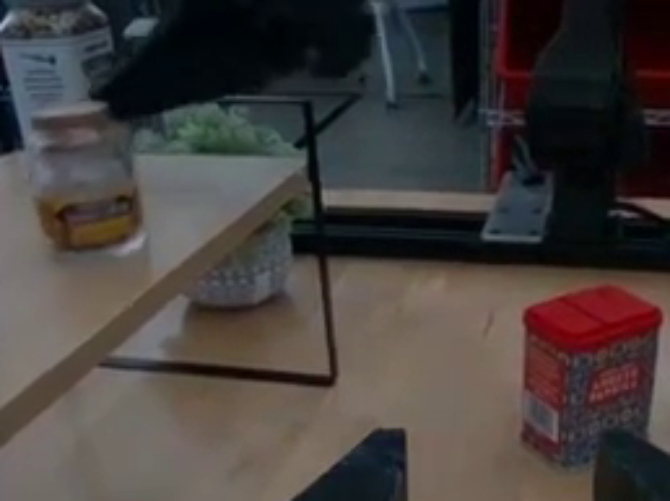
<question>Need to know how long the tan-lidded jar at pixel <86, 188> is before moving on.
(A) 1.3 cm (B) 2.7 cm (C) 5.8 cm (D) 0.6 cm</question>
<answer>(C) 5.8 cm</answer>
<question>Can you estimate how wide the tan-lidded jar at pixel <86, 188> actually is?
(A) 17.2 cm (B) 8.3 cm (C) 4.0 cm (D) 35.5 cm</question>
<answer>(C) 4.0 cm</answer>
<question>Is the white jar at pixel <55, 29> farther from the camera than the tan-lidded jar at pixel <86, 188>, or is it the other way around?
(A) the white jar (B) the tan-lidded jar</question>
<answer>(A) the white jar</answer>
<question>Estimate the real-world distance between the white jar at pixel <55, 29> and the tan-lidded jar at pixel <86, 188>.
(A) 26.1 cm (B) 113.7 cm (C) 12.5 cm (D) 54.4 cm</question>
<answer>(C) 12.5 cm</answer>
